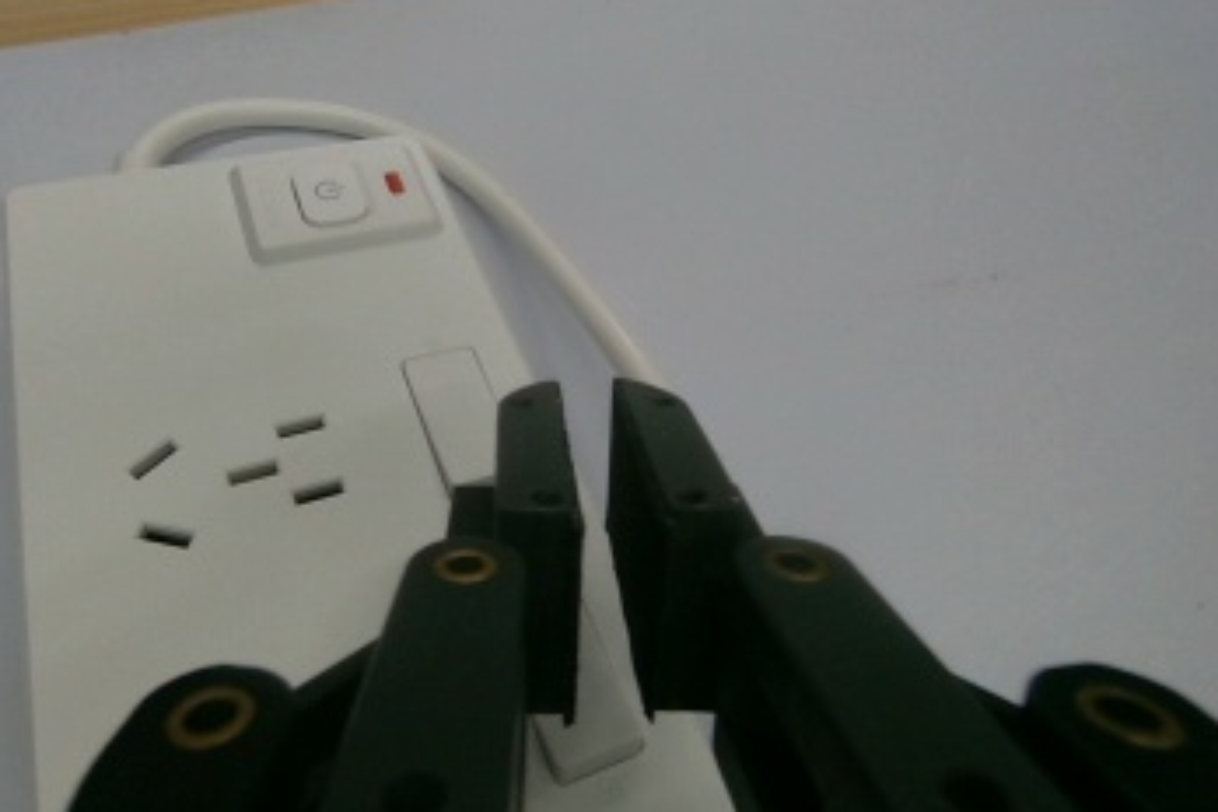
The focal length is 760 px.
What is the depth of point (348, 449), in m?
0.126
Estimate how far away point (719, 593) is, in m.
0.076
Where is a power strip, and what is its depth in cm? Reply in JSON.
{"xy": [267, 362], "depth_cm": 13.4}
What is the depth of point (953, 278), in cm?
20.8
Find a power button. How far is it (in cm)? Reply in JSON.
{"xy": [330, 183], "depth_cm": 15.7}
